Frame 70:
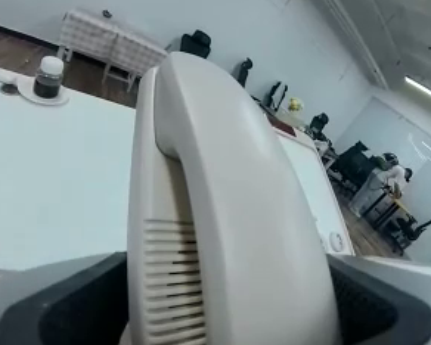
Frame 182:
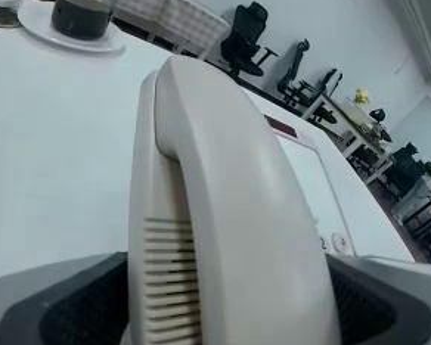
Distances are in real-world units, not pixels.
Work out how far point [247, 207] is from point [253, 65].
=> 287 cm
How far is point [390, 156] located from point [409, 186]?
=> 220 cm
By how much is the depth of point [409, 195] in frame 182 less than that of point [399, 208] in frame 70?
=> 52 cm
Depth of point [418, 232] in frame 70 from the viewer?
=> 347 cm
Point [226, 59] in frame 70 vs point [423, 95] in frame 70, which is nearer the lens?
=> Point [226, 59] in frame 70
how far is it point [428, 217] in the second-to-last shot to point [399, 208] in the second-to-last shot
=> 79 cm
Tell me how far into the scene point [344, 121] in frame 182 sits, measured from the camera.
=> 194 cm
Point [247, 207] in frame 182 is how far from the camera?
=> 8 cm
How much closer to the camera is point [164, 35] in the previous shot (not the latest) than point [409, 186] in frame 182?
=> 78 cm
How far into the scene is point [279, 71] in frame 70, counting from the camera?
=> 385 cm
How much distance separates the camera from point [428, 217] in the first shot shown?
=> 361 cm
